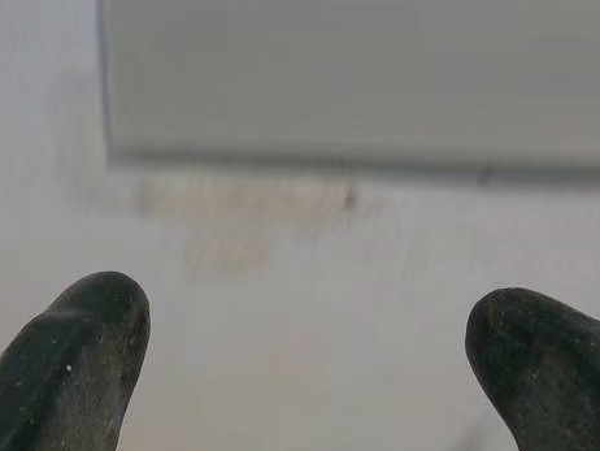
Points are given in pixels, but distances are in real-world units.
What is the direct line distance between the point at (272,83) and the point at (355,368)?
12.6 cm

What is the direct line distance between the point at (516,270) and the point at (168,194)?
14.1 cm

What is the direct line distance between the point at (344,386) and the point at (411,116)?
12.0 cm

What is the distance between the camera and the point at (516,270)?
21.9 cm

